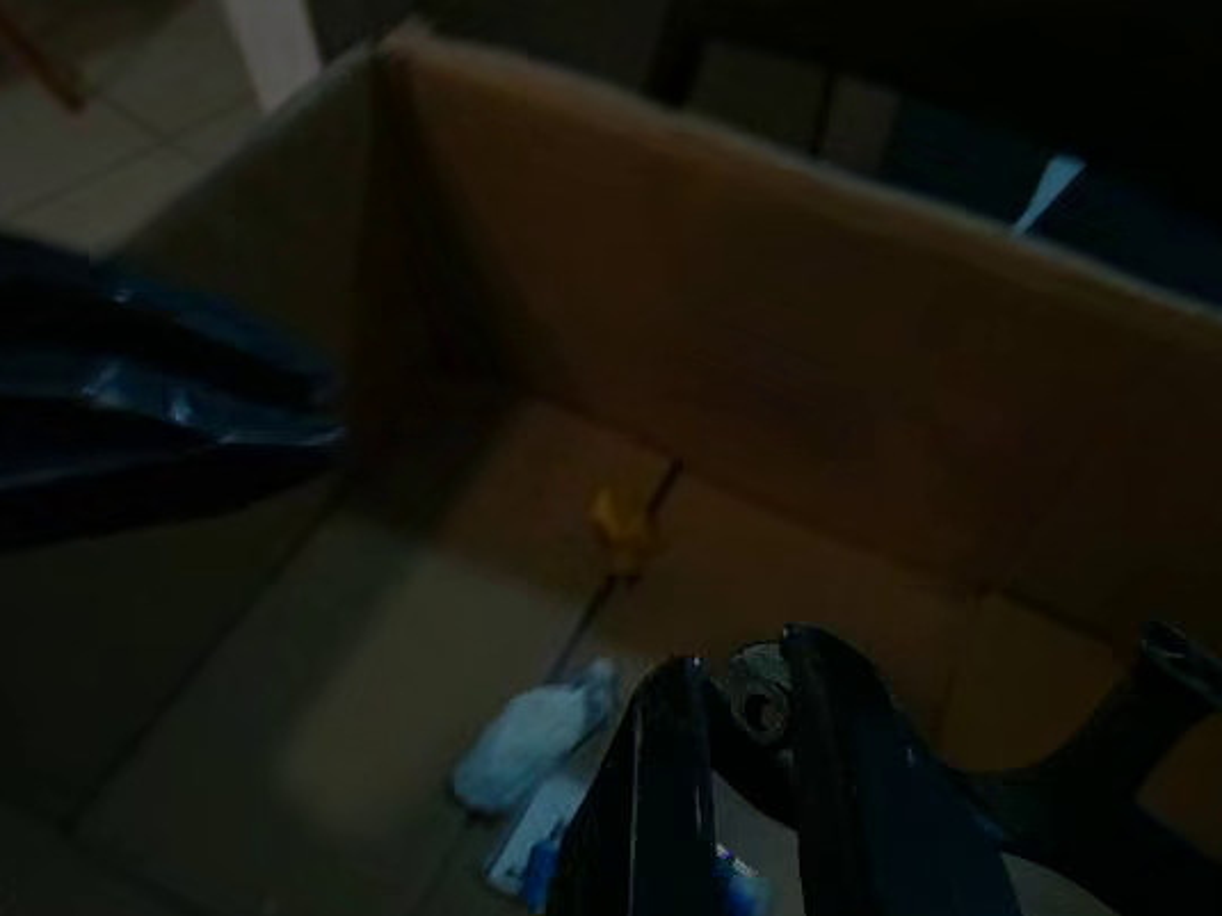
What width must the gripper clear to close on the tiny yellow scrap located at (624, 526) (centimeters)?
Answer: 2.2 centimeters
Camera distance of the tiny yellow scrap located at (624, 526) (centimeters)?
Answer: 37.5 centimeters
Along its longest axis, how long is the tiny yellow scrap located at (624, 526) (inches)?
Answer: 1.5 inches
